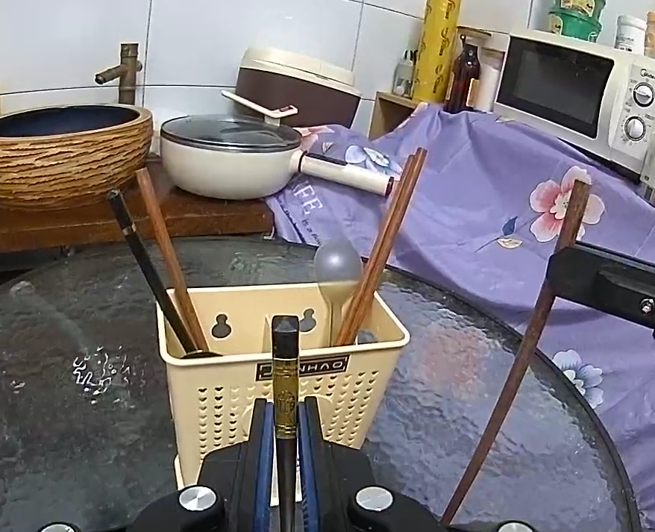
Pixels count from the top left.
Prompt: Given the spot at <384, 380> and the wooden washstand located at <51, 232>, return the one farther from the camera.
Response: wooden washstand located at <51, 232>

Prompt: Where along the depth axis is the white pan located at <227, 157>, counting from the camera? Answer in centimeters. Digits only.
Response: 77.7

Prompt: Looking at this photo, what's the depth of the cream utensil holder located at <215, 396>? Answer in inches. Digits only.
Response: 9.3

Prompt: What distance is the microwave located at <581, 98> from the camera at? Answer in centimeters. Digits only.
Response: 85.0

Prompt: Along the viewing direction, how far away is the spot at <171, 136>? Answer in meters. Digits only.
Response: 0.790

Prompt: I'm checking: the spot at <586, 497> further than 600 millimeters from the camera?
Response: no

